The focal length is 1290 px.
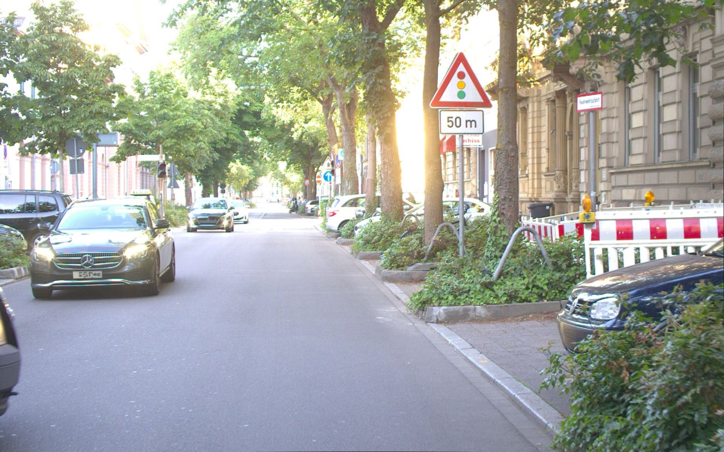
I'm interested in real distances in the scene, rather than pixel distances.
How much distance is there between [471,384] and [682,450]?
4.51 metres

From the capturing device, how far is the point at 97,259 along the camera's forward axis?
18635 mm

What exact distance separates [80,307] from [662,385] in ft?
41.7

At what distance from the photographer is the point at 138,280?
18828 mm

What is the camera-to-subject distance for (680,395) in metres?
6.06

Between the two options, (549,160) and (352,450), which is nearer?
(352,450)

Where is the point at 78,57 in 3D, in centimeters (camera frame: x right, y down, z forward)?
(-779, -451, 3584)

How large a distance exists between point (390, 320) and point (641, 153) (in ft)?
52.4

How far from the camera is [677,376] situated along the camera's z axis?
6.36m

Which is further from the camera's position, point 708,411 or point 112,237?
point 112,237

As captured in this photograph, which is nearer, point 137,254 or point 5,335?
point 5,335

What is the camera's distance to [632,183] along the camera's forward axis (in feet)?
102

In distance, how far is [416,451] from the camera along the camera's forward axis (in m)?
7.75

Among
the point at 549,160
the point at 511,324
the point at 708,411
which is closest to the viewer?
the point at 708,411

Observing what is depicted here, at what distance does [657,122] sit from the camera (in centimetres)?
2912

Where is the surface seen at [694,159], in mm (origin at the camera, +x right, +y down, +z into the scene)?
(6897, -1255, 26574)

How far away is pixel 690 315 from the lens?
288 inches

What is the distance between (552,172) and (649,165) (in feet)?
39.8

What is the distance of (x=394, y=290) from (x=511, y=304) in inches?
219

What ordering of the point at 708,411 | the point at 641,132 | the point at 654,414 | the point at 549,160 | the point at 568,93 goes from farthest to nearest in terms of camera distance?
the point at 549,160
the point at 568,93
the point at 641,132
the point at 654,414
the point at 708,411

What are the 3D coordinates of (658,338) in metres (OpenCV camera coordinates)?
(1.67, 0.65, 7.23)

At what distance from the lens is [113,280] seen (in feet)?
61.5

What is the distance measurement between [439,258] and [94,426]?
15.0m
